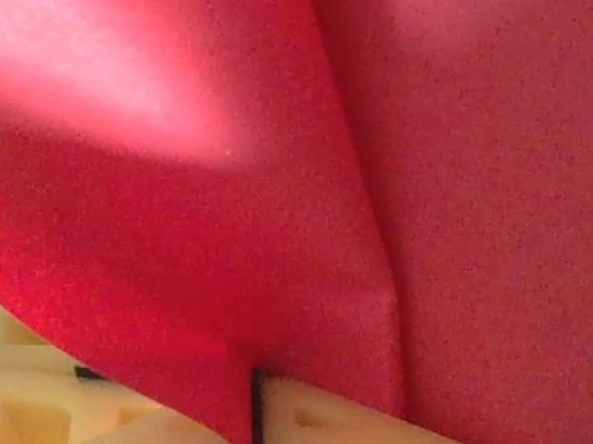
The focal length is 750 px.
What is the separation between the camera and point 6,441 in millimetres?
100

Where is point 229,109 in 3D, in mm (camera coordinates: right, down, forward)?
(-6, -10, 68)

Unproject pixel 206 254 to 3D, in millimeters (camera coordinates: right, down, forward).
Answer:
(-9, 3, 78)

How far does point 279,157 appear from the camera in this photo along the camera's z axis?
71mm

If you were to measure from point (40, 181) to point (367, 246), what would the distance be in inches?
1.32

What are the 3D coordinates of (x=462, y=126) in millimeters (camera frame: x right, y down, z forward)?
(14, -8, 62)

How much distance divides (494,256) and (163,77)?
0.110ft

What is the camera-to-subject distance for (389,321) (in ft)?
0.260

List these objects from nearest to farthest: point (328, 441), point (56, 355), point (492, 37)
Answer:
point (492, 37), point (328, 441), point (56, 355)

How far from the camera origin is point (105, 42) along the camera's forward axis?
0.066 meters

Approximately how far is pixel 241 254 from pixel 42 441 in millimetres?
47

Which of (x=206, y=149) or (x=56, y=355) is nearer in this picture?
(x=206, y=149)

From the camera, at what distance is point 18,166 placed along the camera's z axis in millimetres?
73

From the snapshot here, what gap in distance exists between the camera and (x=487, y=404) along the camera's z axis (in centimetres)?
7.5

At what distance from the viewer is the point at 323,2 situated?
0.066 metres

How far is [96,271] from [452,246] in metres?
0.037

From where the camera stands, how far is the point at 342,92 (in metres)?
0.070

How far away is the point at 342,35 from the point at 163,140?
20 mm

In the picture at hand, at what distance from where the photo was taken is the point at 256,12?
6.5 centimetres

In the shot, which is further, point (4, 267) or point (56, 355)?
point (56, 355)

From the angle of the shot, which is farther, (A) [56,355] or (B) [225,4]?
(A) [56,355]

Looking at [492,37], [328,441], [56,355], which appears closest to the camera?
[492,37]

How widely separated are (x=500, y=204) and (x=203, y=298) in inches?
1.35
